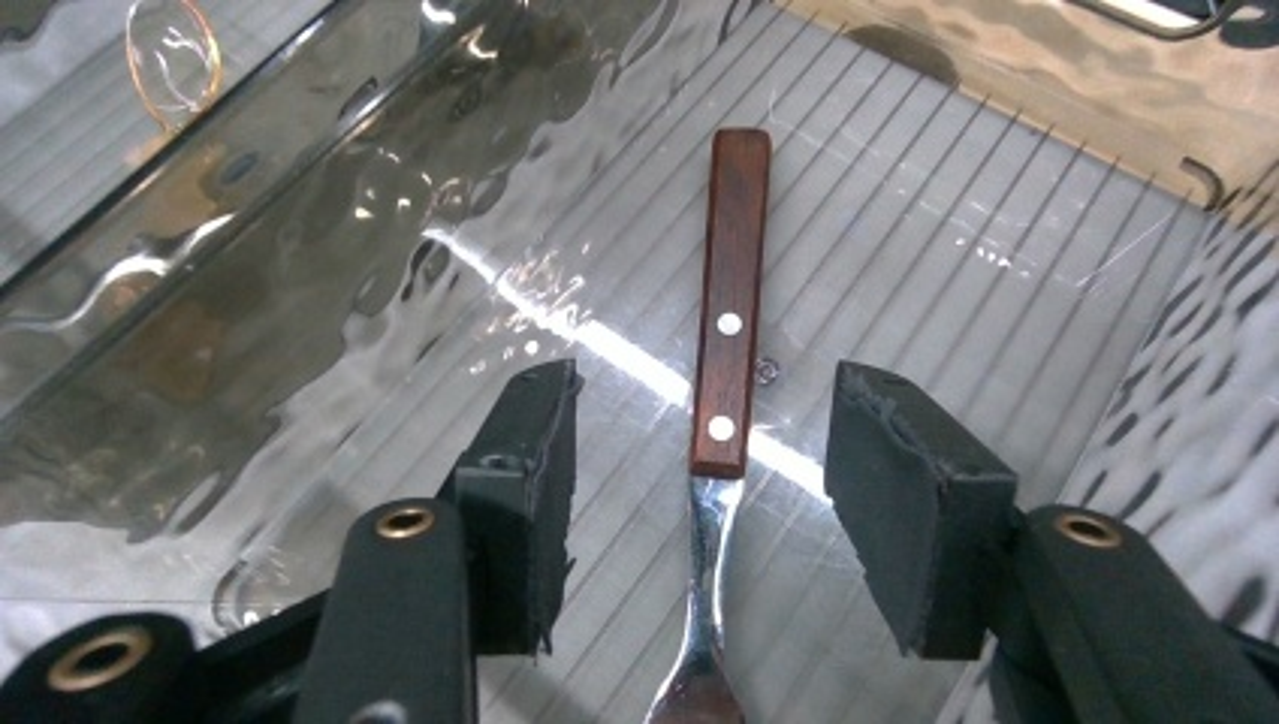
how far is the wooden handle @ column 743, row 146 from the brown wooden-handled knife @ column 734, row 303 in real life 47 mm
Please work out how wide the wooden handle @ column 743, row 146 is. 14 mm
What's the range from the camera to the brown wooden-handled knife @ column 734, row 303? 166 mm
